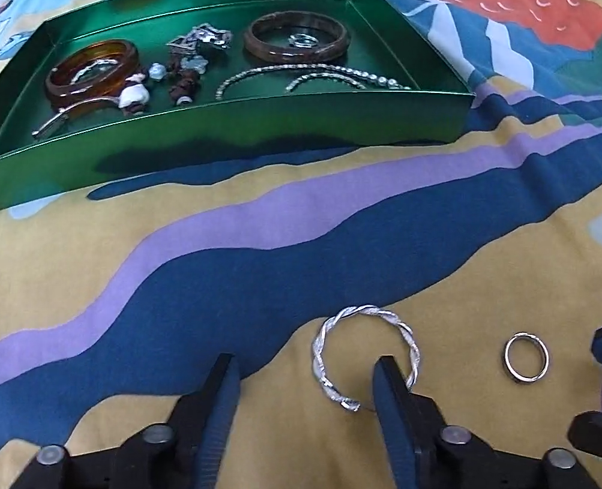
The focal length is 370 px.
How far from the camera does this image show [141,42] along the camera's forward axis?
0.252 metres

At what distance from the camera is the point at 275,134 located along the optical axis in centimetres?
16.8

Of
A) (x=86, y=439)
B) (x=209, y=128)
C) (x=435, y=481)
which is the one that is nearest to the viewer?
(x=435, y=481)

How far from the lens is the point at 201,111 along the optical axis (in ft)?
0.488

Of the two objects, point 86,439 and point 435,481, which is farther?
point 86,439

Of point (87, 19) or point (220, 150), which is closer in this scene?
point (220, 150)

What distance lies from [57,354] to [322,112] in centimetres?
15.3

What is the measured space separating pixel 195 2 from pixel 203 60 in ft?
0.417

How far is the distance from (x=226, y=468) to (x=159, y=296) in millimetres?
65

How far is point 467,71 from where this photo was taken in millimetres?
210

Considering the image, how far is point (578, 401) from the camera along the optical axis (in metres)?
0.108

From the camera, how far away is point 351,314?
0.133 metres

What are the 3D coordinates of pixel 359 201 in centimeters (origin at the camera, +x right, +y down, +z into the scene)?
(2.5, -1.9, 16.0)

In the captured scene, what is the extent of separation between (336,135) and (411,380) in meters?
0.116

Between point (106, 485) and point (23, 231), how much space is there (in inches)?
5.76

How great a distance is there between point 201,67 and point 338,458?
22.4 centimetres

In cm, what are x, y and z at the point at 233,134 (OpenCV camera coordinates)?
(-3.1, -5.1, 16.3)

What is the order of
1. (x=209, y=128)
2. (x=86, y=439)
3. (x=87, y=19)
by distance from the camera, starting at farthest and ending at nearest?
(x=87, y=19)
(x=209, y=128)
(x=86, y=439)

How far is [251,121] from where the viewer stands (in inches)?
6.28

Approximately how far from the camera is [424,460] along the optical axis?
0.068 meters

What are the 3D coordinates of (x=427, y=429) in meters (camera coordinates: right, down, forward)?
(0.030, 0.044, 0.077)

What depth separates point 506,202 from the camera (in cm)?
16.1

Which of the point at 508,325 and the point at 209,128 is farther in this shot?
the point at 209,128
